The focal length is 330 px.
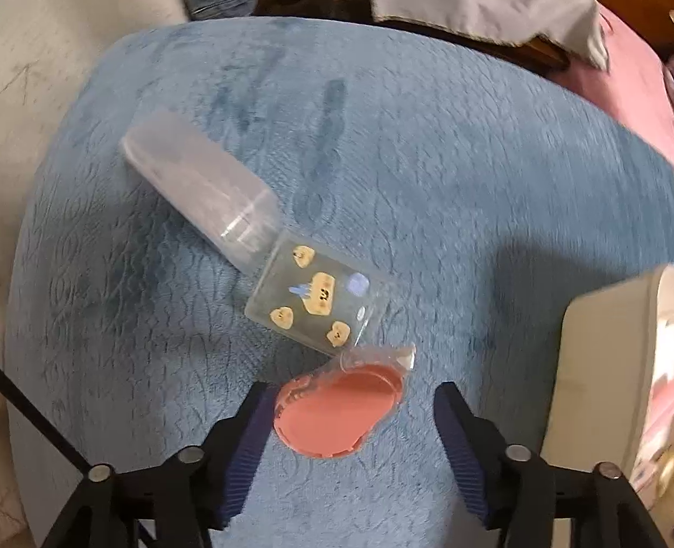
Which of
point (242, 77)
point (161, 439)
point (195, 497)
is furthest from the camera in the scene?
point (242, 77)

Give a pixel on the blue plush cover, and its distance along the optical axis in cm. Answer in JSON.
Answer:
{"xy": [457, 187], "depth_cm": 20.2}

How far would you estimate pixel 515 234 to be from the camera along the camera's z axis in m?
0.199

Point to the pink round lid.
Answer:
[336,410]

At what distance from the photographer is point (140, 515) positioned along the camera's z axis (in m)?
0.057

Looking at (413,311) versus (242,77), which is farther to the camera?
(242,77)

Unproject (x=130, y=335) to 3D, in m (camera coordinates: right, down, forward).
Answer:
(-0.129, 0.035, 0.174)

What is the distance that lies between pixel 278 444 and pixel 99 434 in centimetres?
12.7

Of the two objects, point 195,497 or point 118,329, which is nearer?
point 195,497

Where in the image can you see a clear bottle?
[263,246]

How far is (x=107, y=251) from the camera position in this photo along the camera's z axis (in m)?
0.182

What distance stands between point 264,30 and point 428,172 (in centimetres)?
18.7

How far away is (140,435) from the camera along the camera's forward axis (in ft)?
0.532

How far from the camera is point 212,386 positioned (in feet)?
0.564

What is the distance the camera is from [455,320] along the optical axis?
18.6cm

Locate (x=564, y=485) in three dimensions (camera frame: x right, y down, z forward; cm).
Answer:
(5.8, 5.3, 5.6)

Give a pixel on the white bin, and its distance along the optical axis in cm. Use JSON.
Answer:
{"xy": [603, 374], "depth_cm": 13.3}

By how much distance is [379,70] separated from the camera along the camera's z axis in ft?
0.710

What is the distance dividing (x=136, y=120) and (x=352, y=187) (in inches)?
6.92

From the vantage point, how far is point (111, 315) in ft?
0.573
